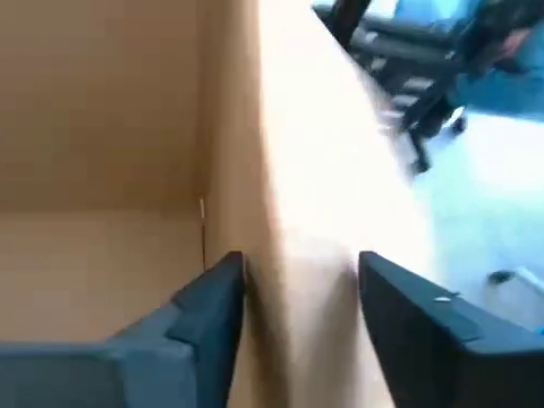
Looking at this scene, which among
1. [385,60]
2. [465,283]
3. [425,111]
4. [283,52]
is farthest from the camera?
[465,283]

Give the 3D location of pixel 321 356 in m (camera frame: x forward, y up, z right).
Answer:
(0.096, -0.040, 0.013)

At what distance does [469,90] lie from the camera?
1263 mm

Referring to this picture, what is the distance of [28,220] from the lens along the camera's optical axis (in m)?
0.328

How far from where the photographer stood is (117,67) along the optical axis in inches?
8.29

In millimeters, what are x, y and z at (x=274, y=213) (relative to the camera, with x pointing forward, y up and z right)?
(104, -3, 1)

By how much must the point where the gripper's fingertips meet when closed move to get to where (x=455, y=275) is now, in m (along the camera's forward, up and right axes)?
(1.280, -0.254, 0.687)

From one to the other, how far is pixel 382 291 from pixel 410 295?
0.46 inches

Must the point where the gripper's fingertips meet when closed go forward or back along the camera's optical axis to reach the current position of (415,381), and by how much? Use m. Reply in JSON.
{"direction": "back", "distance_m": 0.037}

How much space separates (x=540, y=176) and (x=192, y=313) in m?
2.185

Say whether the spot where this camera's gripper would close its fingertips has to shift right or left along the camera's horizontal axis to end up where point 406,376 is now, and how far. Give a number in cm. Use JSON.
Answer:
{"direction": "right", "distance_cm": 1.8}

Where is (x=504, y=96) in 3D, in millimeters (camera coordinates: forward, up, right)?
(1156, 339, 737)

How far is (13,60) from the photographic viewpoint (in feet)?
0.670

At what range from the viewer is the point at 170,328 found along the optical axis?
62 millimetres

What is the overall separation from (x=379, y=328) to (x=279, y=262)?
30 mm

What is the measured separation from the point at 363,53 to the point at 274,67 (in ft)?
1.660

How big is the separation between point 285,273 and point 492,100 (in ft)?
4.486

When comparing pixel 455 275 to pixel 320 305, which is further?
pixel 455 275

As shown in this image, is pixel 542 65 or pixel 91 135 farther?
pixel 542 65

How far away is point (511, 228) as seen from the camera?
1.578m

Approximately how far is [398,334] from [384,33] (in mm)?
609

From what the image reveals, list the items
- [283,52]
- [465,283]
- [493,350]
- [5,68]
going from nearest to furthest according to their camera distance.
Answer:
[493,350] < [283,52] < [5,68] < [465,283]

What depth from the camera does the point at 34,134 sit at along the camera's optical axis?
0.248 metres

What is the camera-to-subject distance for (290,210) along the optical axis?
10.5cm

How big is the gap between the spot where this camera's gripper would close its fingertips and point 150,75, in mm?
166

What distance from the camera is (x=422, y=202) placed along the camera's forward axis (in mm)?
1507

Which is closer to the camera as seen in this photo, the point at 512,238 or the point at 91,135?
the point at 91,135
